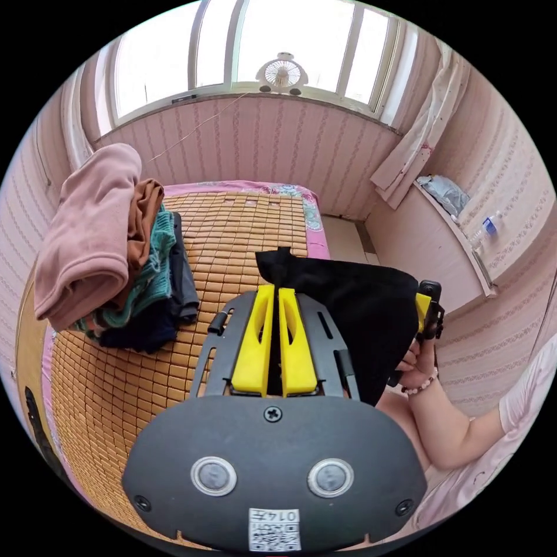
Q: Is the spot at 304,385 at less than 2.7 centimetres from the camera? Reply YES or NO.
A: NO
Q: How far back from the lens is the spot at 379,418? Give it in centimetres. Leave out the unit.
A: 3.9
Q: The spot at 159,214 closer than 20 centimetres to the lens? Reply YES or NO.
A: NO
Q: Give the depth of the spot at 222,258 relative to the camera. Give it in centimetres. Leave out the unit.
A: 45.2
